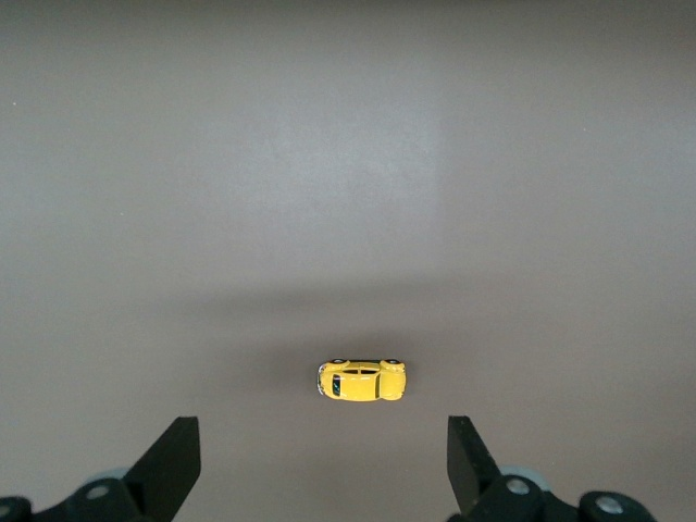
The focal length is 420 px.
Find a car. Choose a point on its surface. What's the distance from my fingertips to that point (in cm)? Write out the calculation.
Where the fingertips would meet: pixel (324, 425), depth ≈ 16.4 cm
Car: pixel (361, 382), depth ≈ 49.8 cm
Ahead = object depth - fingertip depth = 49.8 - 16.4 = 33.4 cm
Right of the fingertips ≈ 2.2 cm
Down from the fingertips ≈ 7.5 cm
Distance = √(ahead² + right² + down²) = √(33.4² + 2.2² + 7.5²) = 34.3 cm
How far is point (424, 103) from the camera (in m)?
0.501
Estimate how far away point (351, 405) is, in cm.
54.0
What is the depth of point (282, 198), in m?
0.507
